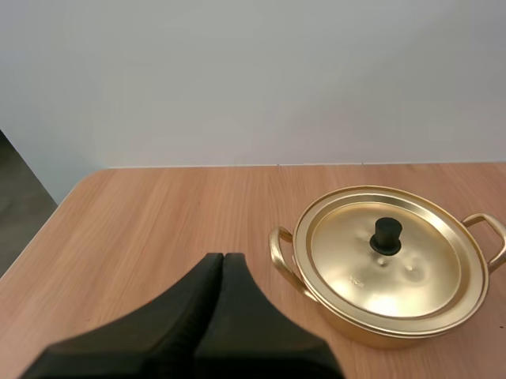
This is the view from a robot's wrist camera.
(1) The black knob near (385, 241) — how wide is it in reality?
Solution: 2.2 cm.
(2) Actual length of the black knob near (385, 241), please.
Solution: 3.4 cm.
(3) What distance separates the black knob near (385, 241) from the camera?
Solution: 27.3 cm.
